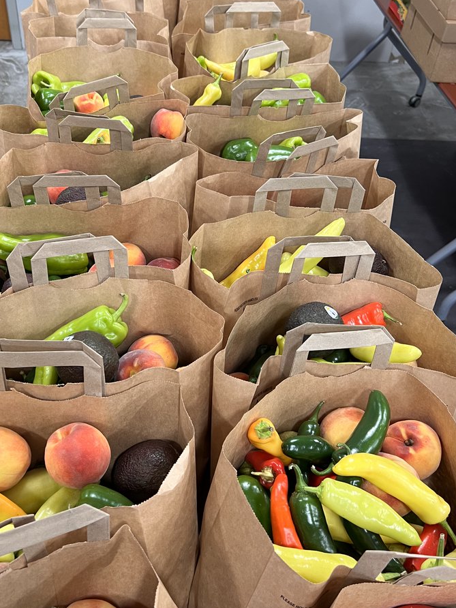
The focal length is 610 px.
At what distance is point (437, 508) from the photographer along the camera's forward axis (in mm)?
856

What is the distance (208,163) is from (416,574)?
38.0 inches

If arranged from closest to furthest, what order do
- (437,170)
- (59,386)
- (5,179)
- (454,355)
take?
(59,386) < (454,355) < (5,179) < (437,170)

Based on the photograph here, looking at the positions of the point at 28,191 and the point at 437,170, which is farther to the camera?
the point at 437,170

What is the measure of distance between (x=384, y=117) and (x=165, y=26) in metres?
2.26

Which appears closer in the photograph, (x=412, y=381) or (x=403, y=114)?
(x=412, y=381)

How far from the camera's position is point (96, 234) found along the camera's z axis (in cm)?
128

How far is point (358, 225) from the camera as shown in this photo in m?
1.32

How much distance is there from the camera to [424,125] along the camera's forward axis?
3.74m

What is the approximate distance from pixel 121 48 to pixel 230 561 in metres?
1.42

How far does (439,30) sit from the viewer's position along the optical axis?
2270mm

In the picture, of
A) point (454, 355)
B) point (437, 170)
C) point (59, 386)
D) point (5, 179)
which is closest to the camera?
point (59, 386)

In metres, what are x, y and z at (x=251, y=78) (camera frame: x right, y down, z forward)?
(0.06, -0.60, 1.62)

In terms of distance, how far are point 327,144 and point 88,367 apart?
0.74 meters

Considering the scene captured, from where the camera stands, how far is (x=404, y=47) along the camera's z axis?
2.93 metres

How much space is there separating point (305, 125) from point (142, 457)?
0.98 metres

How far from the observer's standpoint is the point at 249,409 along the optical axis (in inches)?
37.9

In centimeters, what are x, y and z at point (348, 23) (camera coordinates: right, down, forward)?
(83, -193, 421)

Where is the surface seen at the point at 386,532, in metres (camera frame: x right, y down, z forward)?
(0.21, 0.30, 0.83)

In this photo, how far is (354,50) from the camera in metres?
4.33

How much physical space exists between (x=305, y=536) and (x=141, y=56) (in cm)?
138

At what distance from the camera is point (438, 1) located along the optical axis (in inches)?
89.5

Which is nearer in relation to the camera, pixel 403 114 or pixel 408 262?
pixel 408 262
